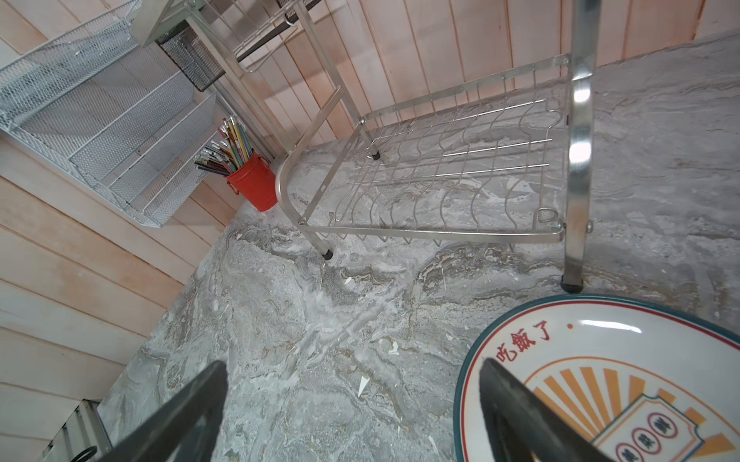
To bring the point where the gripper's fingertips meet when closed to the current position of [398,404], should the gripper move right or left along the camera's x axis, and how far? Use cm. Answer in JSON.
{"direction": "right", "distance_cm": 4.7}

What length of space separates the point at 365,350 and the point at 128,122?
605 mm

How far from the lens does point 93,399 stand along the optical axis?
565mm

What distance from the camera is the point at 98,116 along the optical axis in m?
0.559

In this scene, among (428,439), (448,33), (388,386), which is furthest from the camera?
(448,33)

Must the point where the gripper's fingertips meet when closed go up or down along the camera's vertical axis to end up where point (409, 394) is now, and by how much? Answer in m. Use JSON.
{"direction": "down", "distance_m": 0.104}

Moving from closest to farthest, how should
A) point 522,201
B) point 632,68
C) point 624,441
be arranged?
point 624,441
point 522,201
point 632,68

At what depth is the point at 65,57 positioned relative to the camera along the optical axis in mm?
457

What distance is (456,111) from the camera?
49.5 centimetres

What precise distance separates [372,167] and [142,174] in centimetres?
48.0

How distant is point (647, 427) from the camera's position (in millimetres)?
170

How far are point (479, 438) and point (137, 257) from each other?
2.463ft

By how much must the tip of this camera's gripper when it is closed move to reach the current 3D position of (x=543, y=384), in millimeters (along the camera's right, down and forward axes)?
(156, 69, 114)

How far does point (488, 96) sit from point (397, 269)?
358 millimetres

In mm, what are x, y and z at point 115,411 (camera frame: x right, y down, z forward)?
(-432, 318, 471)

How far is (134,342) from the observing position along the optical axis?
61.8 cm

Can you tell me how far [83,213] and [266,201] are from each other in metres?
0.375

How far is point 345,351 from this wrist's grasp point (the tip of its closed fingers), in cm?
23.9

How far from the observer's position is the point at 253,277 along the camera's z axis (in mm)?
505

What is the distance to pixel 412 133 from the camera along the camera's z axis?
20.77 inches

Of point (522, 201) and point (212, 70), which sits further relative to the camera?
point (212, 70)

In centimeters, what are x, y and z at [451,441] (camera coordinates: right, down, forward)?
(8.5, 17.1, 21.8)

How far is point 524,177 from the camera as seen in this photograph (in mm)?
333

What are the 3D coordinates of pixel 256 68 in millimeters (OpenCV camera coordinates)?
(-242, -377, 658)

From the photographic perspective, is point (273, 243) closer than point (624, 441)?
No

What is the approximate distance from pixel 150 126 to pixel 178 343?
424 mm

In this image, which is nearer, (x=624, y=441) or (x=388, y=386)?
(x=624, y=441)
